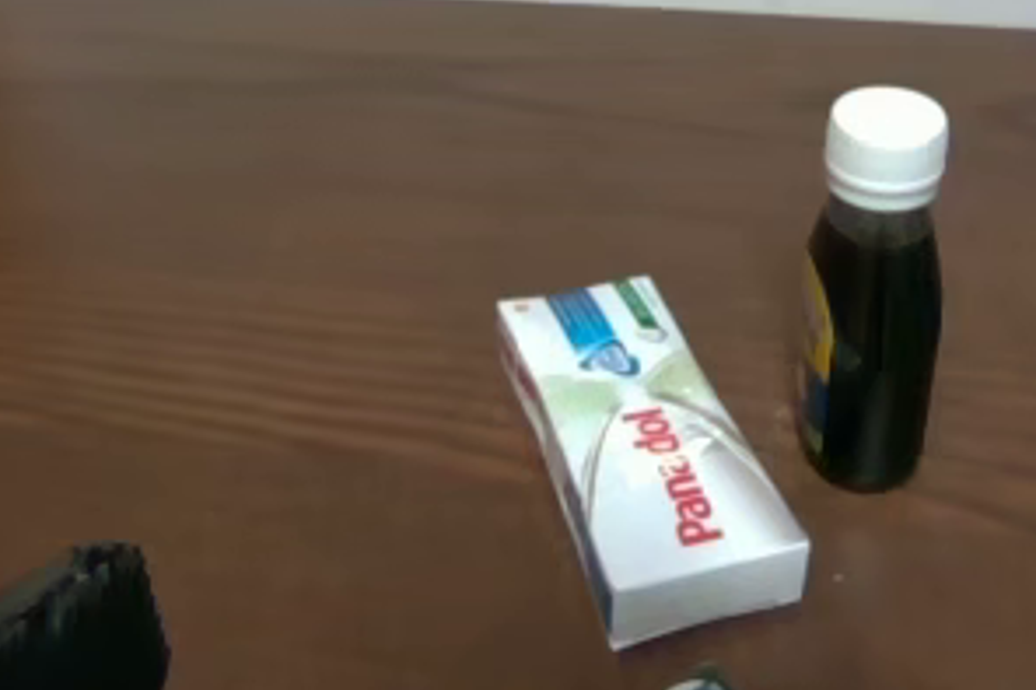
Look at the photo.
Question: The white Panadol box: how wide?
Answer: About 4.9 cm.

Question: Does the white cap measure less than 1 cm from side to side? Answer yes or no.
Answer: No.

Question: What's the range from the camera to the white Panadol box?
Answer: About 27.6 cm.

